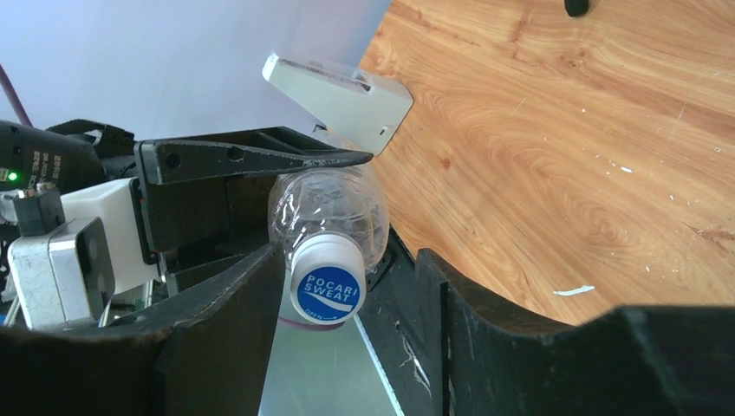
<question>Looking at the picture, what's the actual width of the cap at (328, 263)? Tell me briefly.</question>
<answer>Looks like 28 mm.</answer>
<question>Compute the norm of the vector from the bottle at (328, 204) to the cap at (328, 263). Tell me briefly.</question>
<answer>Approximately 49 mm.</answer>
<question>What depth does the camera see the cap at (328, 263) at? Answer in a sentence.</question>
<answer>The camera is 141 mm from the cap at (328, 263).</answer>
